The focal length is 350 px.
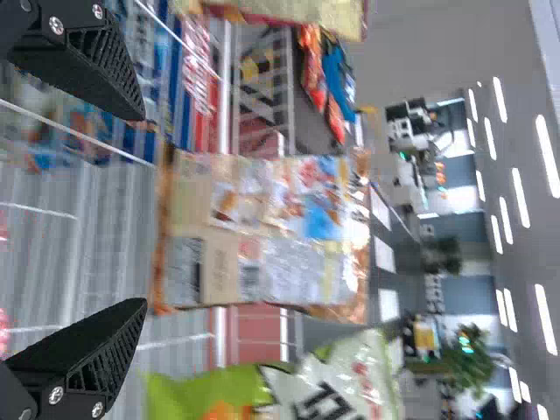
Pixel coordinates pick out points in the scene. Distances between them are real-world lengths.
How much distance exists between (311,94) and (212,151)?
0.944m

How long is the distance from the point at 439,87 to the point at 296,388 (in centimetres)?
230.9

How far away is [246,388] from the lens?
1.003 ft

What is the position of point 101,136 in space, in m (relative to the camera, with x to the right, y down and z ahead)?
(-0.206, -0.081, 0.388)

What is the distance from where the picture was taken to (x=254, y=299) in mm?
304

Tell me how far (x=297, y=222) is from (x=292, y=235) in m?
0.013

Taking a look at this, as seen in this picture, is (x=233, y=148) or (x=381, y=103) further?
(x=381, y=103)

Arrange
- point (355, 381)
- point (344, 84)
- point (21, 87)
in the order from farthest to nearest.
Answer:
point (344, 84) → point (21, 87) → point (355, 381)

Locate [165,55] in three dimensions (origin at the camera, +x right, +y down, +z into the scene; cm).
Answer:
(-14.2, -18.4, 41.2)

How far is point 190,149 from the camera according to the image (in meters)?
0.428

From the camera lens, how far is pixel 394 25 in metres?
1.796

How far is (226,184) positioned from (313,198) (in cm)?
8.1

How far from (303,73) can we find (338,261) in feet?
3.607

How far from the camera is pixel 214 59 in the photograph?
0.464 metres

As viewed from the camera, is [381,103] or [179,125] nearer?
[179,125]

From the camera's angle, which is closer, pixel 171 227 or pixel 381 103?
pixel 171 227

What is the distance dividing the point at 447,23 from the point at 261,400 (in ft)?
6.631

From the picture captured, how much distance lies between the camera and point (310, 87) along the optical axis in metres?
1.256

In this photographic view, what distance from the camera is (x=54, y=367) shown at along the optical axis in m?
0.101

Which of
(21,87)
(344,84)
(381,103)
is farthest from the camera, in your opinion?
(381,103)

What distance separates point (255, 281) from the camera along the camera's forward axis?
30.4 centimetres

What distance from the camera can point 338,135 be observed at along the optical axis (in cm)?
160.3

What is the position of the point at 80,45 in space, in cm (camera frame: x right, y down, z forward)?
(-6.4, -5.1, 10.7)
